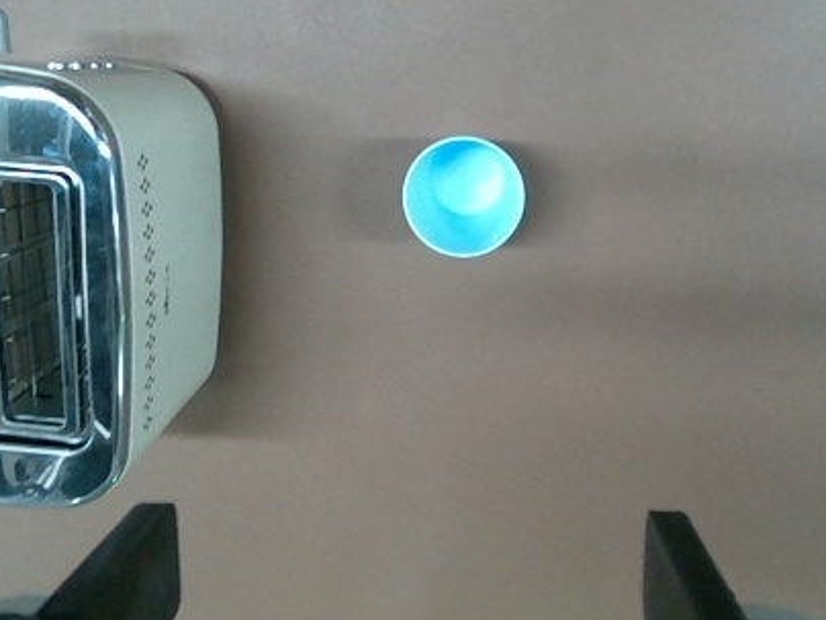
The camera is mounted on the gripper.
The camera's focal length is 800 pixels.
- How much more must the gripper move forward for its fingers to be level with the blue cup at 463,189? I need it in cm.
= 41.5
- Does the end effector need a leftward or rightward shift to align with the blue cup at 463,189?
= right
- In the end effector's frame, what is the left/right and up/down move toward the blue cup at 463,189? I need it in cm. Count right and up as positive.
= 1.0, 7.3
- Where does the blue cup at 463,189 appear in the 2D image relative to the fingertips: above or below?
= above
